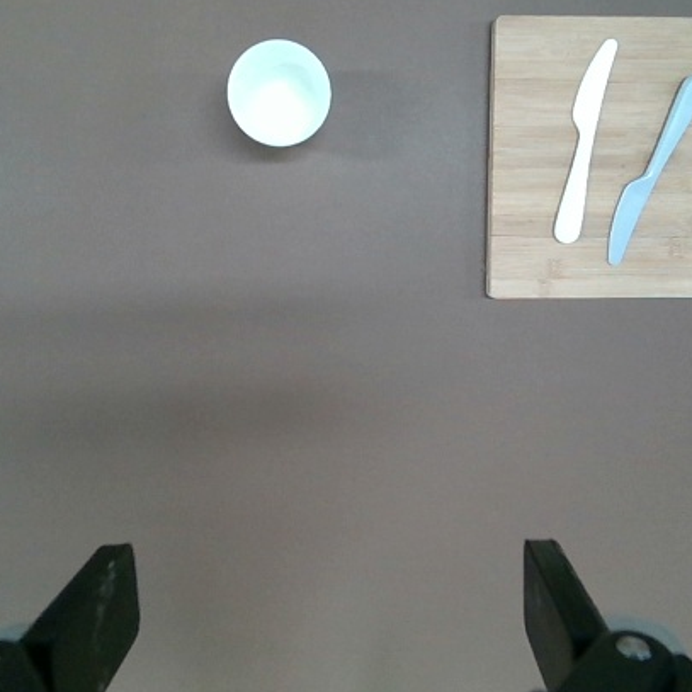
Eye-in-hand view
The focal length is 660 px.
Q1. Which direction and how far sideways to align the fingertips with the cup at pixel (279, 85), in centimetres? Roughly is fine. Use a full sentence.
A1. The TCP must translate sideways to align with the cup at pixel (279, 85), by 6 cm left.

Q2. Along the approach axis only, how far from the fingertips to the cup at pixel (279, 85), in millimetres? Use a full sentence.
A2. Along where the gripper points, the separation between its tips and the cup at pixel (279, 85) is 376 mm.

